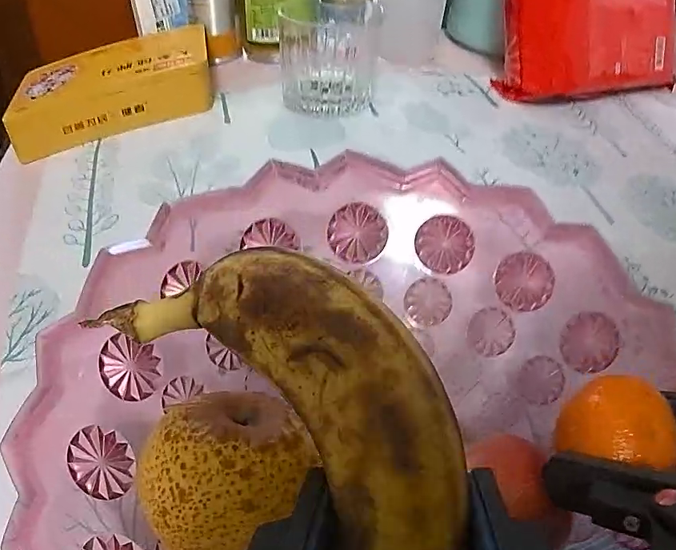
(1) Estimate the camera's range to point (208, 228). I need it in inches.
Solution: Looks like 8.9 inches.
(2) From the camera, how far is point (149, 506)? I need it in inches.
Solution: 5.7 inches or so.
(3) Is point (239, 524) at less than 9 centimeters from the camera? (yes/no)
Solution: No.
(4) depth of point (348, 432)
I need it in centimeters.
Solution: Its depth is about 10.2 centimeters.
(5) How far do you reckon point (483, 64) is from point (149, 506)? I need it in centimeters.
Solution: Roughly 50.7 centimeters in a straight line.
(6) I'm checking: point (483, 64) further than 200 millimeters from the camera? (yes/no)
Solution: Yes.
